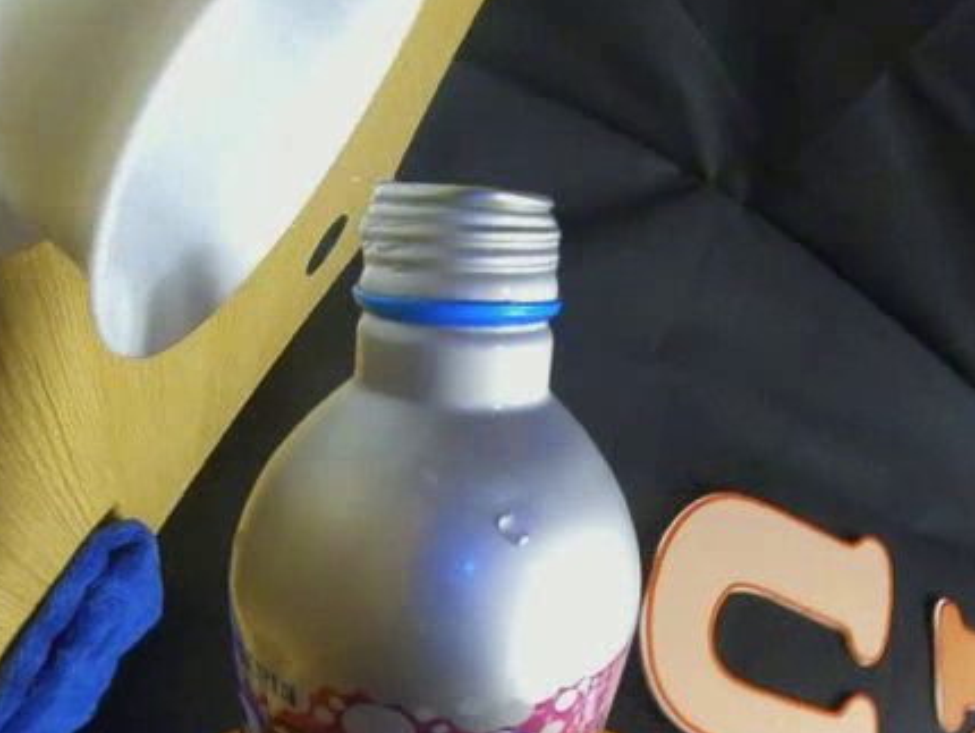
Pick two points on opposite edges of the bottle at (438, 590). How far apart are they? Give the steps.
Real size ≈ 5.7 cm
Edge pixels: (230, 590), (638, 590)
Size in pixels = 638 − 230 = 408 px
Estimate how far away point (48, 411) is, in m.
0.23
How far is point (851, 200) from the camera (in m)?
0.73
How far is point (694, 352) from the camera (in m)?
0.67
